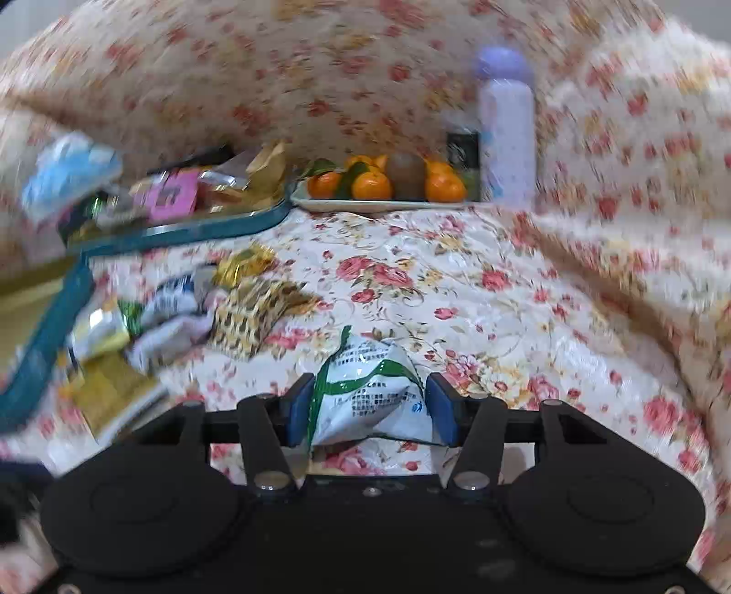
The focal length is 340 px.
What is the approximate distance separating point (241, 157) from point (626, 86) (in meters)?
0.434

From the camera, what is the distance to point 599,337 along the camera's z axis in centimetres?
18.4

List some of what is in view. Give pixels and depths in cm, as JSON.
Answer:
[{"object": "white-and-green snack packet", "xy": [365, 379], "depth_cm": 12.3}]

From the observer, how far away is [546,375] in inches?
6.55

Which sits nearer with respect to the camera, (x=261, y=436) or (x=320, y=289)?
(x=261, y=436)

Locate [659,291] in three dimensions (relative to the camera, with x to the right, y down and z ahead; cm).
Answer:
(16.1, -0.5, 14.3)

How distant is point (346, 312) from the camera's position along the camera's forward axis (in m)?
0.216

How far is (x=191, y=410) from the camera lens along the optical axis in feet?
0.260

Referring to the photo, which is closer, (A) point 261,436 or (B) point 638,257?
(A) point 261,436

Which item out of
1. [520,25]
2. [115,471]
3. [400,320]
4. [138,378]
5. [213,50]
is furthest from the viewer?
[213,50]

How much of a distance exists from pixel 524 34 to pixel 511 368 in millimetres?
374

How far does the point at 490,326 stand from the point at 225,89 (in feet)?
1.376

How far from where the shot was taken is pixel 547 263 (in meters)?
0.257

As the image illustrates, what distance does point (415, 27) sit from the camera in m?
0.297

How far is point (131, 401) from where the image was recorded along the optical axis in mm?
140

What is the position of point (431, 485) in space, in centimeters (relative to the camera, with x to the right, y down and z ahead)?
(1.0, 3.4, 5.6)

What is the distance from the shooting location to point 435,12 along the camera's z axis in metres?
0.281

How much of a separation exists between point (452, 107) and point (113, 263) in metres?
0.430
